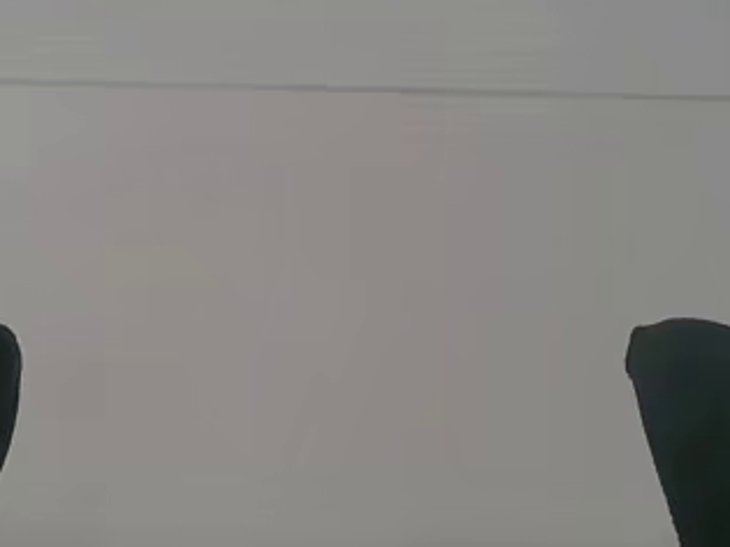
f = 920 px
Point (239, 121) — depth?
10.7 in.
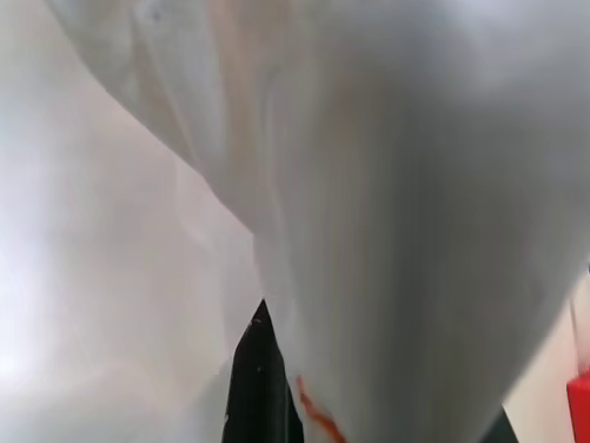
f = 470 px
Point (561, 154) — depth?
2.8 in.
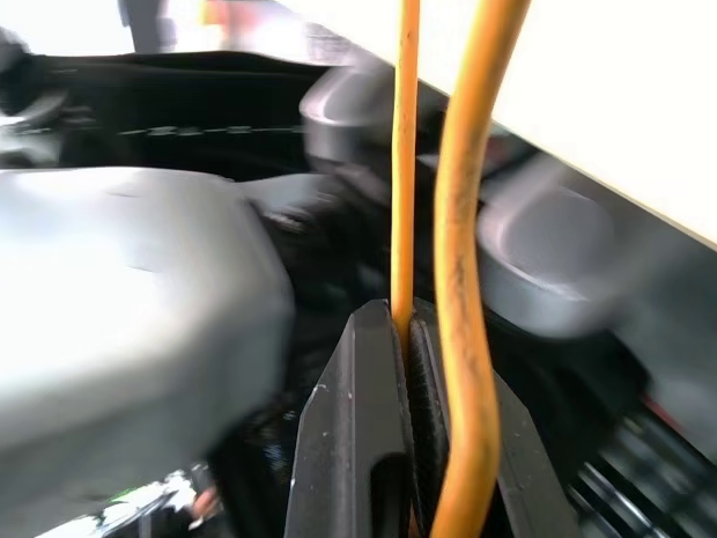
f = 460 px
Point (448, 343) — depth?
2.3 in.
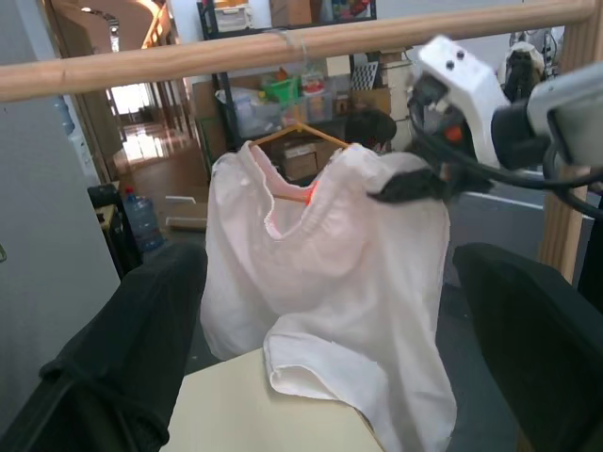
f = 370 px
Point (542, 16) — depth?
13.9 in.
